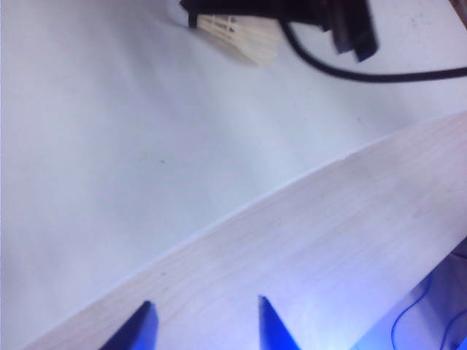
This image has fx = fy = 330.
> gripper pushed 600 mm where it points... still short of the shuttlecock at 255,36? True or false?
false
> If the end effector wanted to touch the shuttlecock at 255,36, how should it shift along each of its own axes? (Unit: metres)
right: 0.021 m / up: 0.046 m / forward: 0.240 m
